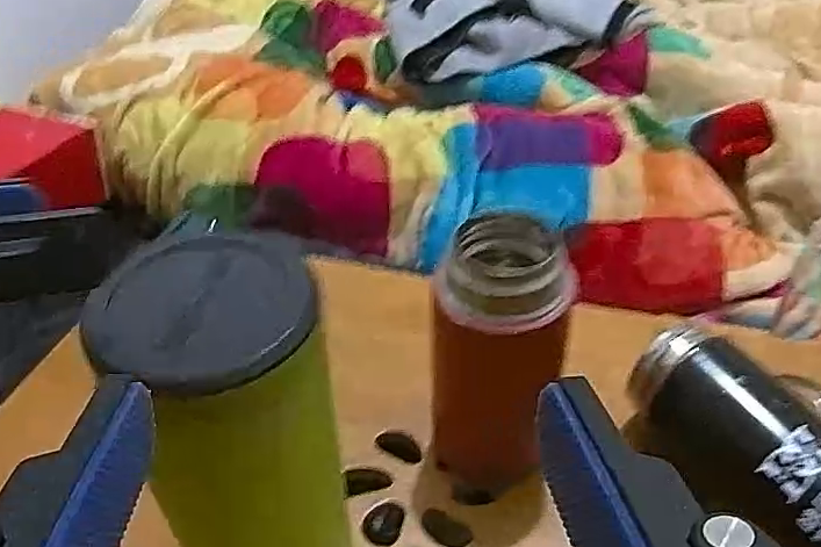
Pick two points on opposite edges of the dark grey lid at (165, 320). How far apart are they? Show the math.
Real span ~ 6.2 cm
Endpoints: (83, 335), (316, 294)
Span in pixels = sqrt((316 - 83)**2 + (335 - 294)**2) = 237 px
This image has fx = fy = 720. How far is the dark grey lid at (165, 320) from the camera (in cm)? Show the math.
Depth = focal length * real span / span in pixels = 720 * 6.2 / 237 = 18.8 cm
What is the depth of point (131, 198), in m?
0.748
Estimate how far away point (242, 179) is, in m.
0.685
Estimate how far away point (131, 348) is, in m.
0.172
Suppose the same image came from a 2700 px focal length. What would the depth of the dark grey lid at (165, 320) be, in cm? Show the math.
Depth = focal length * real span / span in pixels = 2700 * 6.2 / 237 = 70.6 cm
